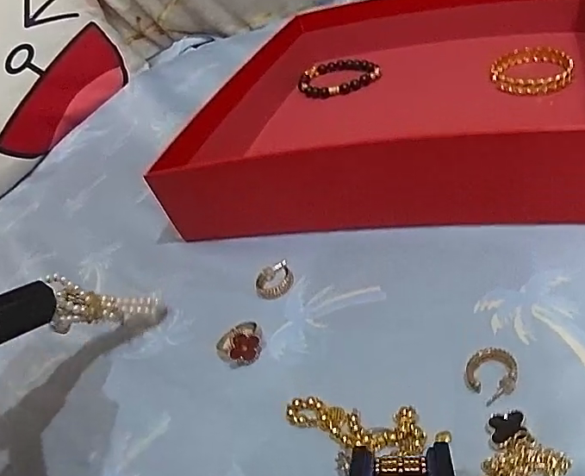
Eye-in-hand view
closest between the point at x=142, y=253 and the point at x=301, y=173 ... point at x=301, y=173
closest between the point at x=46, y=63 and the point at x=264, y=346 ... point at x=264, y=346
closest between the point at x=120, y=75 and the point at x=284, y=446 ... point at x=284, y=446
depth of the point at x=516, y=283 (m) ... 0.19
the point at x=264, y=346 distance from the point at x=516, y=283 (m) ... 0.11
